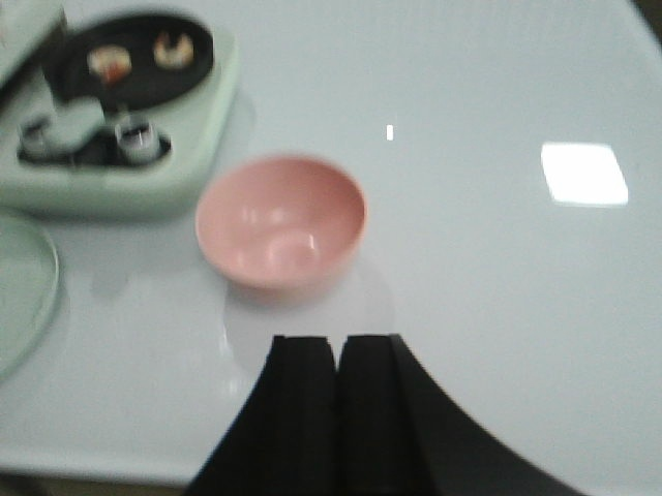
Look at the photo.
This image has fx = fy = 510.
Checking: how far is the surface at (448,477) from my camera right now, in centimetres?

6.6 centimetres, roughly.

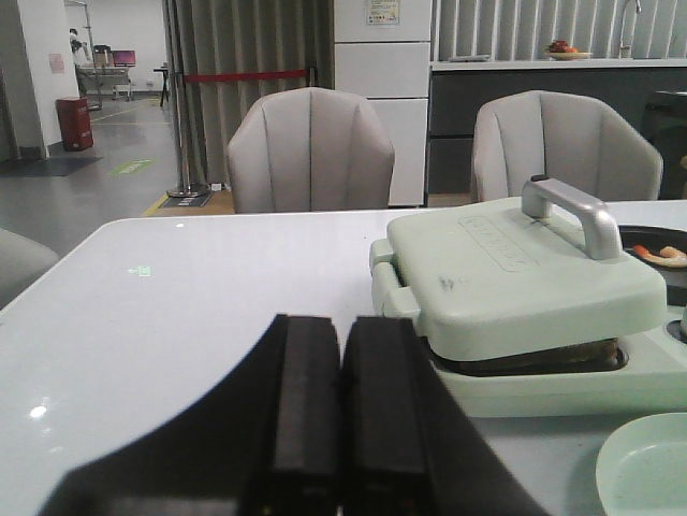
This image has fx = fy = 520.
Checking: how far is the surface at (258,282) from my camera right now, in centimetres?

65.4 centimetres, roughly.

